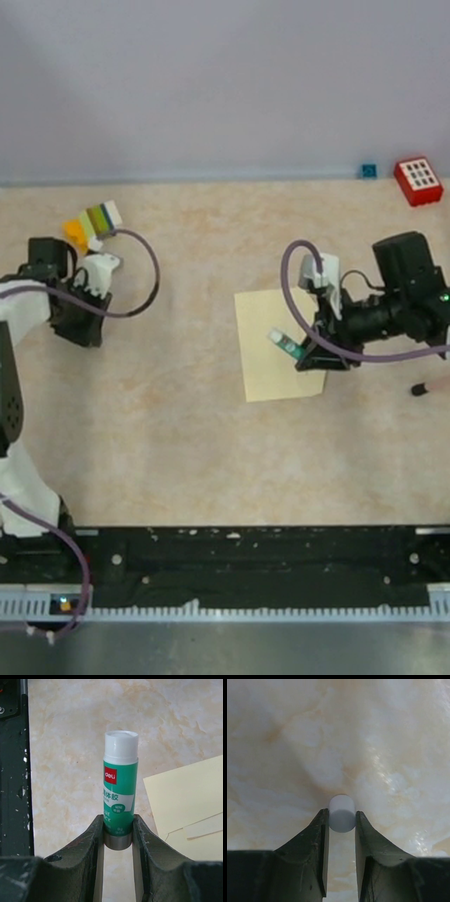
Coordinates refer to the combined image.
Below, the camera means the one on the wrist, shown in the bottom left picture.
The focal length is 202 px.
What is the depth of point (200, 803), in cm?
29.9
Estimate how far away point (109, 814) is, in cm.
12.0
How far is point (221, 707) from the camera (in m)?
0.32
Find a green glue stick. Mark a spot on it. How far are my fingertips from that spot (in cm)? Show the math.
Where the fingertips would meet: pixel (119, 819), depth ≈ 14.9 cm
Green glue stick: pixel (119, 781), depth ≈ 10.8 cm
Forward = object depth - fingertip depth = 10.8 - 14.9 = -4.1 cm
Right of the fingertips ≈ 0.1 cm
Down from the fingertips ≈ -2.6 cm
Straight-line distance = √(forward² + right² + down²) = √((-4.1)² + 0.1² + (-2.6)²) = 4.9 cm
